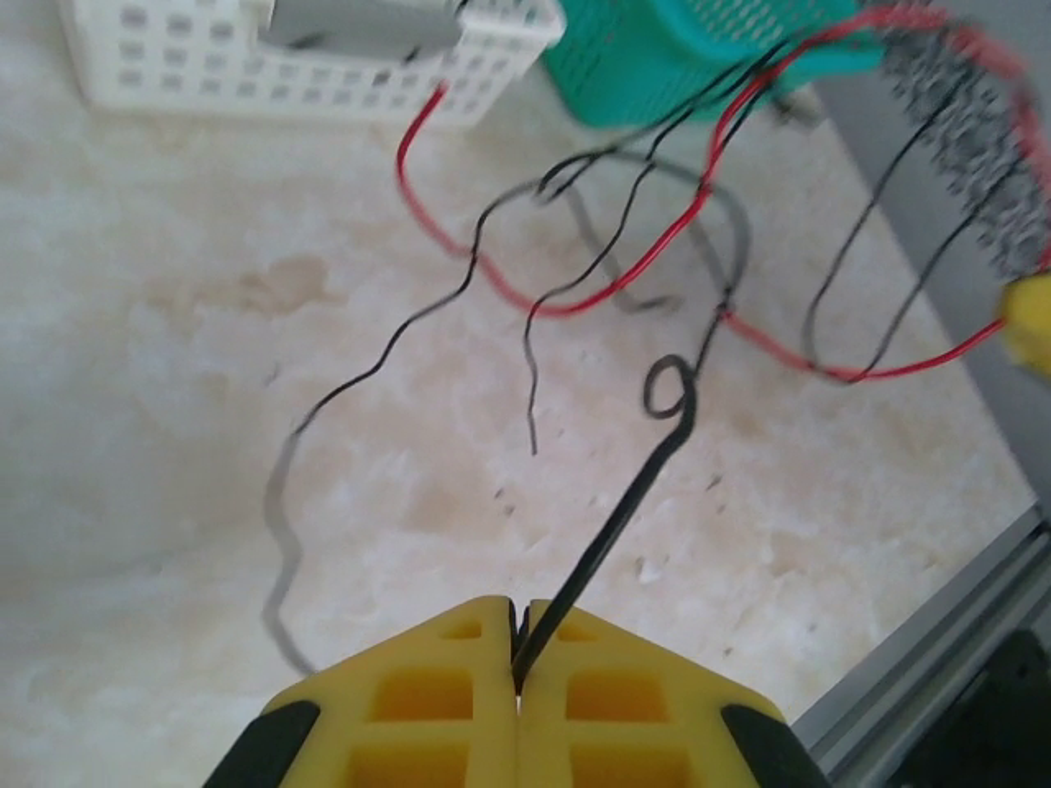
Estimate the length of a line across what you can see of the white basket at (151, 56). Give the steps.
True size ≈ 19.9 cm
Opposite edges: (74, 63), (532, 63)
Size in pixels = 532 - 74 = 458 px
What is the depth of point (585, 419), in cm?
33.6
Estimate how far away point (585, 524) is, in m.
0.31
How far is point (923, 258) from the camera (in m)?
0.67
